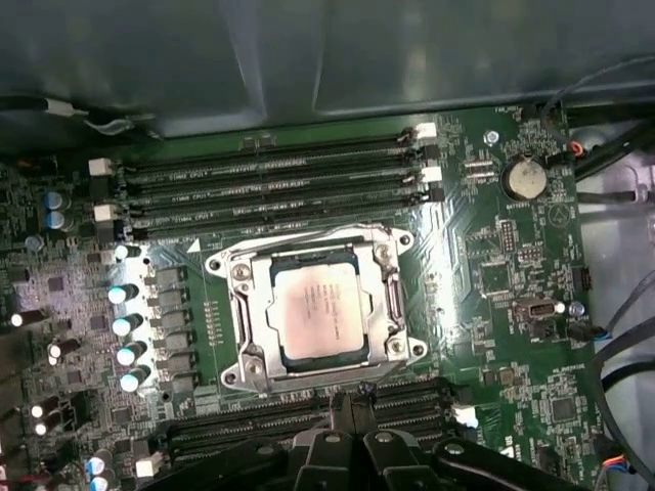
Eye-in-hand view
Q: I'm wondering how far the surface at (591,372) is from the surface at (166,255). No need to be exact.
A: 223 mm.
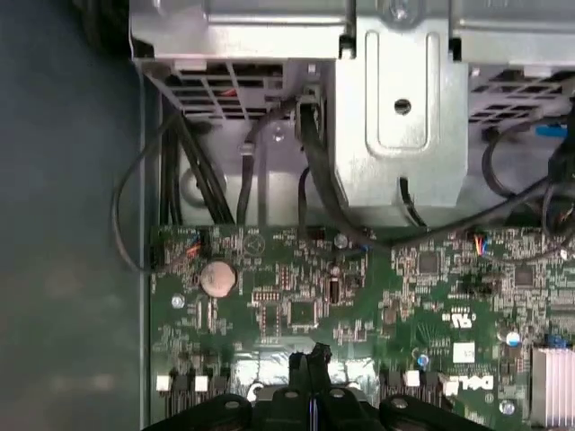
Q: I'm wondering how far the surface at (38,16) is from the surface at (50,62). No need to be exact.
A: 13 mm.
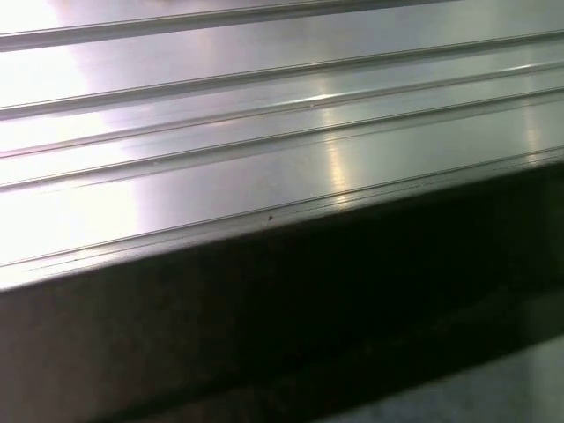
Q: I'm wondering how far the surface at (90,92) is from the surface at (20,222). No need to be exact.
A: 76 mm.
